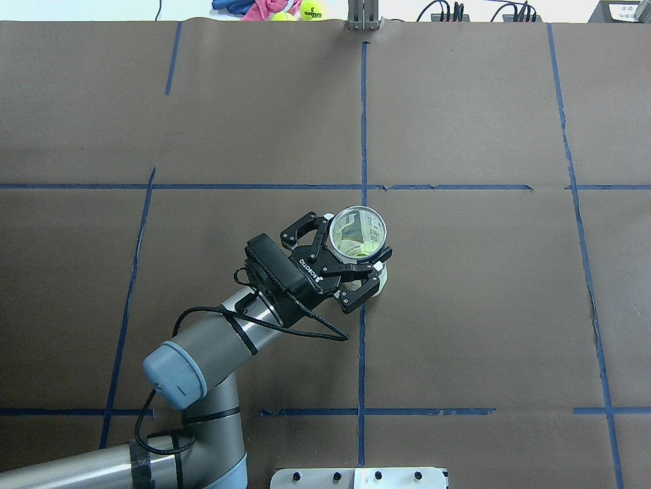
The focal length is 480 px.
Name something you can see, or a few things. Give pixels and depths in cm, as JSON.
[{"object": "steel cup", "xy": [648, 11], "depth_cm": 107.8}, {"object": "pink and blue cloth pile", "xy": [250, 9], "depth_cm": 116.2}]
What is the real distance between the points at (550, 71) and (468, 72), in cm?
17.2
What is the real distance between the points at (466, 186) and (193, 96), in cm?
58.0
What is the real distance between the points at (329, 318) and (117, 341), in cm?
35.3
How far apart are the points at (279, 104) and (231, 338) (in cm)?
57.8
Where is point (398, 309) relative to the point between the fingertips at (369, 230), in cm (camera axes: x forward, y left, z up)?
15.3, -4.9, -13.3
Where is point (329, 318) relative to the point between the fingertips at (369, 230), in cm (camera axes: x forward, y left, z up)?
14.9, 7.0, -14.7
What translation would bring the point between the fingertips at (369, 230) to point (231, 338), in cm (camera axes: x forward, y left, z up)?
-12.0, 15.7, -12.7
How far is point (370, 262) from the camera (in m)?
0.627
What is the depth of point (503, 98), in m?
0.975
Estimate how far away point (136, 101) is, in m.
0.968
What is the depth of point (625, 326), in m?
0.809
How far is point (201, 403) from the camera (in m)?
0.612
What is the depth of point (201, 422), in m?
0.608
